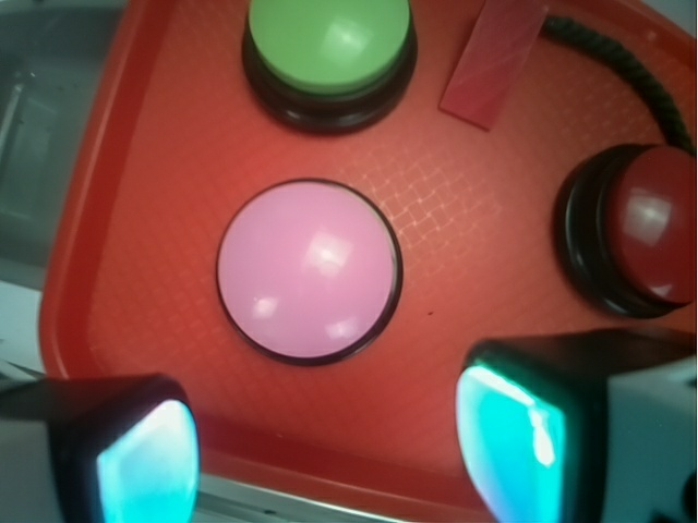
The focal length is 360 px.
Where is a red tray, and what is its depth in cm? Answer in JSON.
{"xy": [354, 433], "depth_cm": 17.1}
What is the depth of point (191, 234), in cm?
17.7
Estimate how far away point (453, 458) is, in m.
0.17
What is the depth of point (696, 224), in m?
0.14
